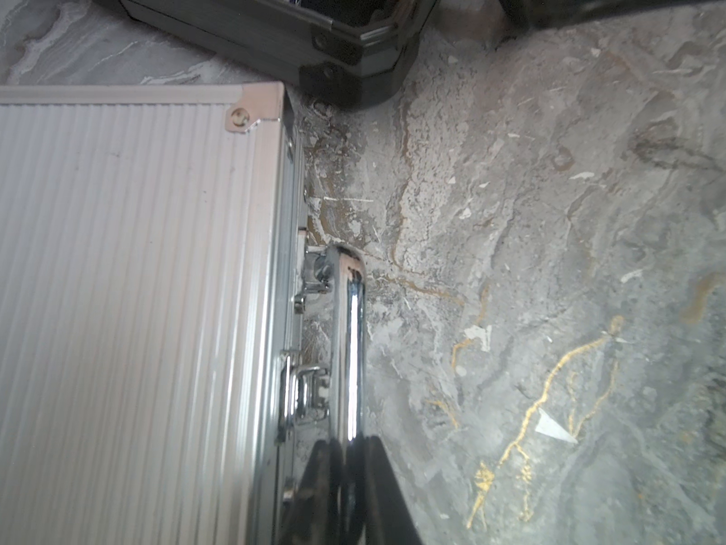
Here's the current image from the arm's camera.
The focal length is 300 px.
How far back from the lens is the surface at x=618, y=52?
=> ~0.196 m
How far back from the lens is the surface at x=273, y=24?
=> ~0.139 m
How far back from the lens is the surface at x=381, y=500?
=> ~0.068 m
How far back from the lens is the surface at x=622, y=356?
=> ~0.151 m
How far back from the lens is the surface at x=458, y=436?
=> ~0.141 m
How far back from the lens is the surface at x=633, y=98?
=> ~0.188 m
